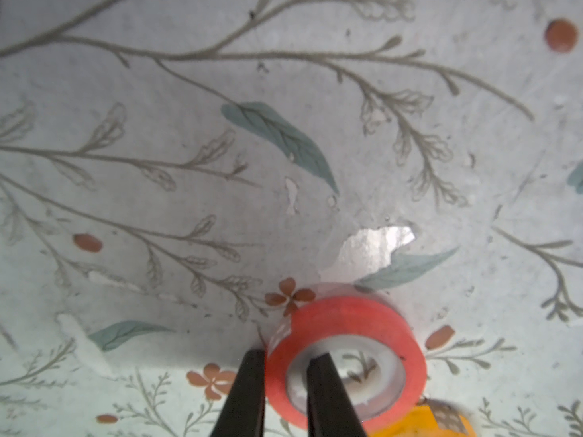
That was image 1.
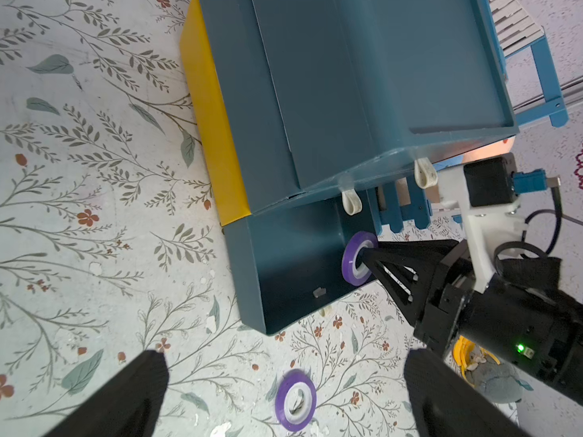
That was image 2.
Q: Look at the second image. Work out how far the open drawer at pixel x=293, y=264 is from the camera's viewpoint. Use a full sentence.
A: In camera coordinates, the open drawer at pixel x=293, y=264 has a depth of 338 mm.
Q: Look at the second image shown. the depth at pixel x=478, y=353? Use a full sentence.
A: The photo places pixel x=478, y=353 at a depth of 523 mm.
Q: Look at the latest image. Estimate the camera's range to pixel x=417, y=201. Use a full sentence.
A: The camera is separated from pixel x=417, y=201 by 377 mm.
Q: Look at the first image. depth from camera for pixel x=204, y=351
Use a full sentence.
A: In camera coordinates, pixel x=204, y=351 has a depth of 94 mm.
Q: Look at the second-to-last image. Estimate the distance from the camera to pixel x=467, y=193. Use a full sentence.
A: From where the picture was taken, pixel x=467, y=193 is about 72 mm away.
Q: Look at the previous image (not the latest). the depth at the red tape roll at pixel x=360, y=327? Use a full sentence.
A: From the lens, the red tape roll at pixel x=360, y=327 is about 84 mm away.
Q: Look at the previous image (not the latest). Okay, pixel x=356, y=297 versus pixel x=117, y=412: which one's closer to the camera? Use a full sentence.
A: When pixel x=356, y=297 and pixel x=117, y=412 are compared by distance to the camera, the closer is pixel x=356, y=297.
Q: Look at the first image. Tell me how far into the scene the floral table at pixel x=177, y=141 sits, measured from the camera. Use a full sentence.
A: The depth of the floral table at pixel x=177, y=141 is 68 mm.
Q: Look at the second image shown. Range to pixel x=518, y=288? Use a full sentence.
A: Pixel x=518, y=288 has a depth from the camera of 207 mm.
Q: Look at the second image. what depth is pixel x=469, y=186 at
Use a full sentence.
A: The estimated depth of pixel x=469, y=186 from the camera is 203 mm.
